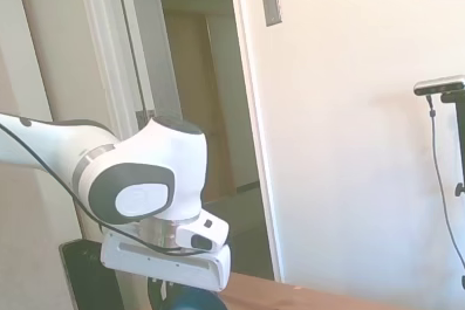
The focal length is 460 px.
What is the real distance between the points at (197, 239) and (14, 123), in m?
0.266
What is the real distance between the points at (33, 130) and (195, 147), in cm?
19.6
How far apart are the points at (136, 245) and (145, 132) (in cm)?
19.2
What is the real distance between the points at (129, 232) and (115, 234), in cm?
2.2
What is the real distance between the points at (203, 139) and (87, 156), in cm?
14.9
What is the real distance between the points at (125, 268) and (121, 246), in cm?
3.8
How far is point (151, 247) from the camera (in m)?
0.685
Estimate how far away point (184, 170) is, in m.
0.615
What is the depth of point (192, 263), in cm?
70.6
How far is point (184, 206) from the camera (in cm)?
64.7
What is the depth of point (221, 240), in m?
0.680
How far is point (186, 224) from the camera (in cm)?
66.0
